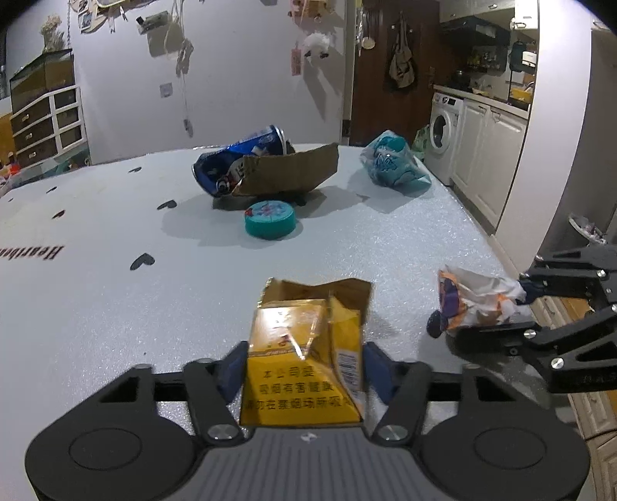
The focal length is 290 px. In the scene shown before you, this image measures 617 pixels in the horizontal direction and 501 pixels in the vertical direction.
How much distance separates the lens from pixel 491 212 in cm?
161.5

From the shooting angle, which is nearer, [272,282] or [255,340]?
[255,340]

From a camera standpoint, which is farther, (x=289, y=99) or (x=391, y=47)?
(x=391, y=47)

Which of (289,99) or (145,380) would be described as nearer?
(145,380)

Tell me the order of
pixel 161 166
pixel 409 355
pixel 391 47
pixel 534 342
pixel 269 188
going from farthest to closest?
pixel 391 47, pixel 161 166, pixel 269 188, pixel 409 355, pixel 534 342

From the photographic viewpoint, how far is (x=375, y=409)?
0.142 m

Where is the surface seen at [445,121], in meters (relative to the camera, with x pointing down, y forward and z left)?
(-1.415, 2.052, -1.214)

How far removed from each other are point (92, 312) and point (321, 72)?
990 millimetres

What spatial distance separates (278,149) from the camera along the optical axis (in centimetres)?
27.9

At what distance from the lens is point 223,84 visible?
0.825m

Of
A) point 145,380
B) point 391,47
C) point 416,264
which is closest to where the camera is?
point 145,380

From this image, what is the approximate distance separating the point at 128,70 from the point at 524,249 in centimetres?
207.3

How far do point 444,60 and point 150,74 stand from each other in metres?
2.892

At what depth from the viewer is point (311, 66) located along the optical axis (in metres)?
0.783

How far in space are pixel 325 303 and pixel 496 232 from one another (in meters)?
1.872

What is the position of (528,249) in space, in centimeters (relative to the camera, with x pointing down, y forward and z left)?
(-17.7, 120.8, -118.4)

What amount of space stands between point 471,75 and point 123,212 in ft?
11.183

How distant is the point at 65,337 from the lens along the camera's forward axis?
6.55 inches

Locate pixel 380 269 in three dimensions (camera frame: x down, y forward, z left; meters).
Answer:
(-0.010, 0.231, -0.059)

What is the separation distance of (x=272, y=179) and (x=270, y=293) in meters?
0.167

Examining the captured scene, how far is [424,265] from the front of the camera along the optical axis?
23.6cm

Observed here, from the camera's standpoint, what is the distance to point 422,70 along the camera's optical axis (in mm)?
2230

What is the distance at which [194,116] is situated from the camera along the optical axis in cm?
90.7
